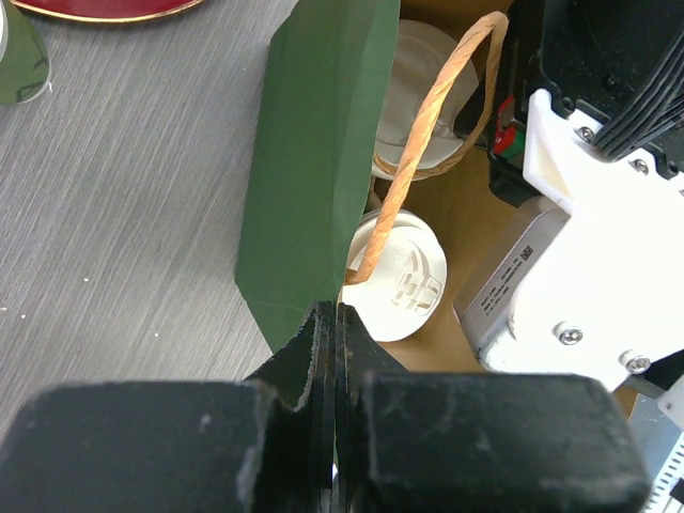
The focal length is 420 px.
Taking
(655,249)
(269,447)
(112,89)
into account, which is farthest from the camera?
(112,89)

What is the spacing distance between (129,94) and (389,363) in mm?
336

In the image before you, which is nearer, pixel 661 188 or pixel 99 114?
pixel 661 188

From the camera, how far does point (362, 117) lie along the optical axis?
145 millimetres

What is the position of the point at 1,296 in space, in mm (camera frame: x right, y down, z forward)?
(-272, 30, 331)

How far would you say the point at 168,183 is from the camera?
1.145ft

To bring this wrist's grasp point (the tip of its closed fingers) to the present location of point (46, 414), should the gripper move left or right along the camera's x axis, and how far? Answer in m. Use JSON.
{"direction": "left", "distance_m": 0.020}

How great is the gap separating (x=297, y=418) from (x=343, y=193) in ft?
0.38

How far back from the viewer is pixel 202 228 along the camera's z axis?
0.36 meters

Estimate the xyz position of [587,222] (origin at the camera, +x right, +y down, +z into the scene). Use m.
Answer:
(0.056, -0.008, 0.095)

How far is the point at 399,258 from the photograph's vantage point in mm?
264

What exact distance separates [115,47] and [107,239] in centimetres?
15.1

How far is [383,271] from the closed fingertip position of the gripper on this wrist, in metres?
0.12

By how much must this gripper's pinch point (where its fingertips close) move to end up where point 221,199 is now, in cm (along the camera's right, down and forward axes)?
(-10.2, -7.0, 21.4)

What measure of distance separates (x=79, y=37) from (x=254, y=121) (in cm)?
14.0

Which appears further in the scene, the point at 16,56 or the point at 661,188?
the point at 16,56

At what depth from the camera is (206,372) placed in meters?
0.39

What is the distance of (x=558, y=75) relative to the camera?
11.7cm

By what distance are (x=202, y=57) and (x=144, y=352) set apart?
0.26 m

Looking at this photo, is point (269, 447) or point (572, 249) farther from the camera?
point (572, 249)

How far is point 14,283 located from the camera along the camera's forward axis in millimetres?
332

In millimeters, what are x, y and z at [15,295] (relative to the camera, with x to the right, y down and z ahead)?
(-263, 30, 333)

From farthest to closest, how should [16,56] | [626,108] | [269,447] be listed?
[16,56], [626,108], [269,447]

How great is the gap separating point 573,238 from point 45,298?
0.39 metres

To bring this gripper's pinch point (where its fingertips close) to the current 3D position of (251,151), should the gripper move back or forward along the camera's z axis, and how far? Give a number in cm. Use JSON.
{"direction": "forward", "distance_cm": 21.3}

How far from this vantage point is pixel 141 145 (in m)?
0.34

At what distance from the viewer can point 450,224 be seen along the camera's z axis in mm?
299
